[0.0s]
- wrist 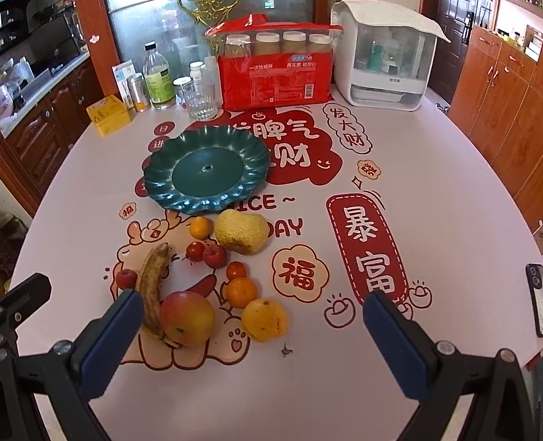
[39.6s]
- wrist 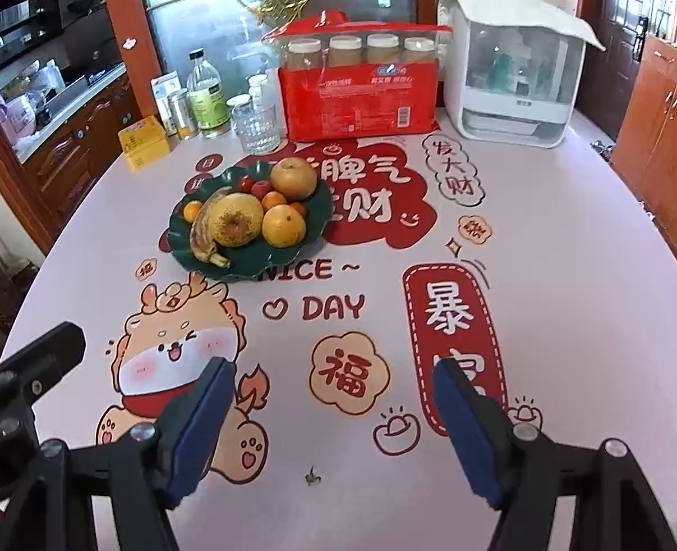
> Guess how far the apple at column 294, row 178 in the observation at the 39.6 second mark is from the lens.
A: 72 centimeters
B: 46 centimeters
B
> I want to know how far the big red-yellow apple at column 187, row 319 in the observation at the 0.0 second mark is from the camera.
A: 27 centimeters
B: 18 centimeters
A
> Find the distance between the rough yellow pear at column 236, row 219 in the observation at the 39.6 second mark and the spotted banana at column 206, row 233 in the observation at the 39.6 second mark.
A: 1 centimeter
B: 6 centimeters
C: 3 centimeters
B
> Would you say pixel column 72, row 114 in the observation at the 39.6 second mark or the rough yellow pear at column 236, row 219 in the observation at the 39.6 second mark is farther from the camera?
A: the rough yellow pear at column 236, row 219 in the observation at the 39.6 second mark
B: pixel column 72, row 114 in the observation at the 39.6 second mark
B
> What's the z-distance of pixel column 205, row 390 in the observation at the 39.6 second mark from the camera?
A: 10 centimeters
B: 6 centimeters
A
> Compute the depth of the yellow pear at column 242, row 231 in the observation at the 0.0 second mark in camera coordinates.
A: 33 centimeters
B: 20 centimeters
A
